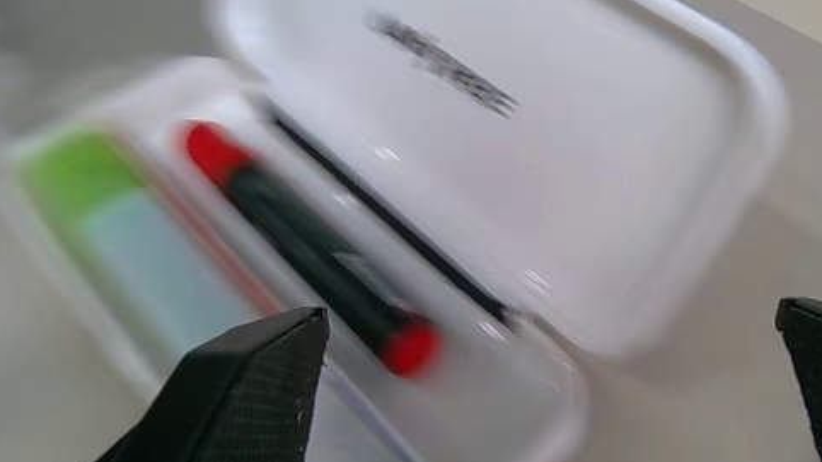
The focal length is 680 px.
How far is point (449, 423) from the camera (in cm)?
19.7
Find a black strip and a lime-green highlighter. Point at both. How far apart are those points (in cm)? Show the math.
Black strip: at (290, 128), depth ≈ 26.6 cm
Lime-green highlighter: at (115, 227), depth ≈ 24.2 cm
Difference across the image ≈ 7.0 cm
Depth difference = 26.6 − 24.2 = 2.4 cm
Total distance = √(difference across the image² + depth difference²) = √(7.0² + 2.4²) = 7.4 cm
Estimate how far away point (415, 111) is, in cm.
23.2
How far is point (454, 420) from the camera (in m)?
0.198
